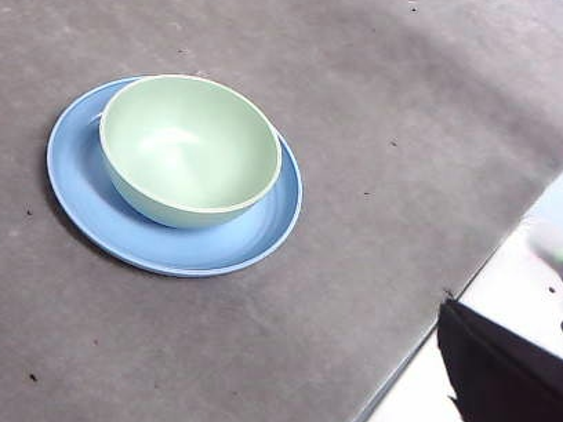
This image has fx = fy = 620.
Prompt: gripper close to the plate @ 236,244: should it move right or left to back off?
Response: left

Prompt: is the bowl @ 191,149 to the right of the robot's gripper? (Y/N)
Response: N.

Prompt: Vertically in the frame, which direction is the plate @ 236,244 from the bowl @ 191,149: down or up?
Response: down

